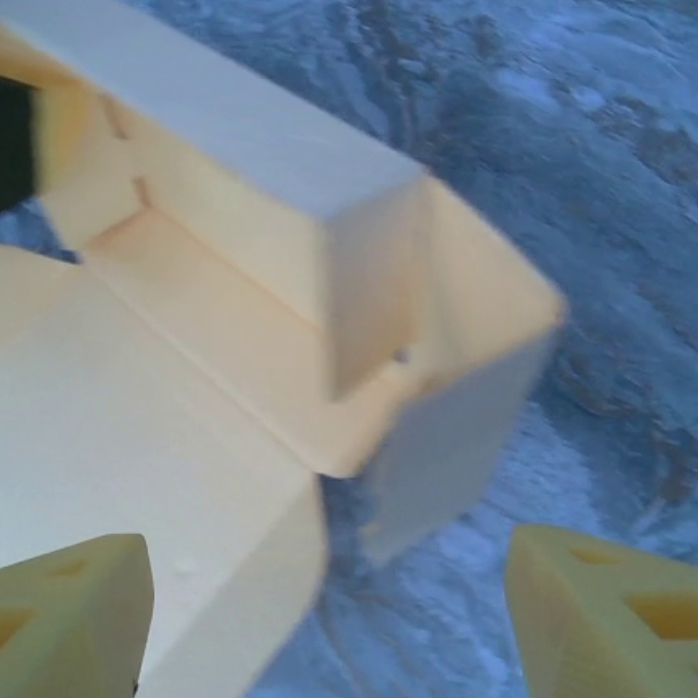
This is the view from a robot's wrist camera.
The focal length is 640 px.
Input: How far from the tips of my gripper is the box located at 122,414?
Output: The box located at 122,414 is located 15.9 centimeters from the end effector's fingertips.
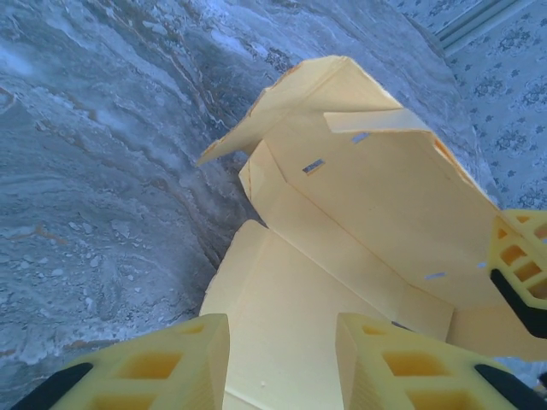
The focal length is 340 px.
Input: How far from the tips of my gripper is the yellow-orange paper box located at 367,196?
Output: The yellow-orange paper box located at 367,196 is located 15.6 centimeters from the end effector's fingertips.
